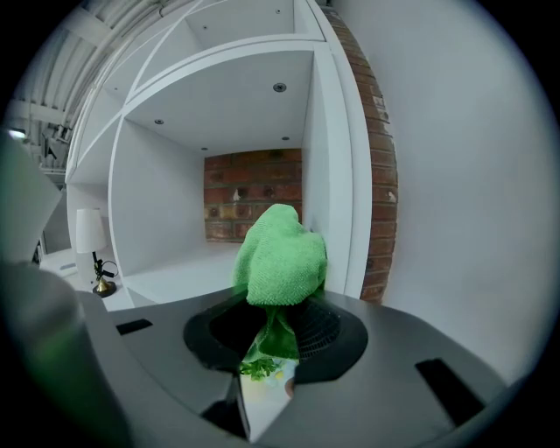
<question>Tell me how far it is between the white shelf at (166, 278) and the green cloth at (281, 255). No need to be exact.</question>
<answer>7 inches</answer>
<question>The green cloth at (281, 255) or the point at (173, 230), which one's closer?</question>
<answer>the green cloth at (281, 255)</answer>
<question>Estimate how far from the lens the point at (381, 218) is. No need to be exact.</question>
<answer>15 inches</answer>
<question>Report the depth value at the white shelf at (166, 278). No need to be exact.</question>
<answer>6 inches</answer>
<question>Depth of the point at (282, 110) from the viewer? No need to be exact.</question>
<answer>6 inches</answer>
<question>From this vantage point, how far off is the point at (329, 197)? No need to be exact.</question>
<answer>3 inches</answer>
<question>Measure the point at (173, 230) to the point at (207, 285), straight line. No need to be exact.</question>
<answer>6 inches</answer>
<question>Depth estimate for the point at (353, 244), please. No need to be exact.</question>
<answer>3 inches</answer>
